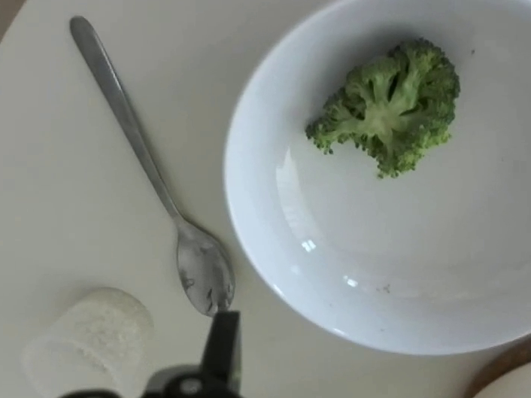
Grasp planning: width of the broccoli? about 5.4 cm
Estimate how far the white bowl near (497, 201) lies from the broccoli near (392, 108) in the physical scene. about 8.3 cm
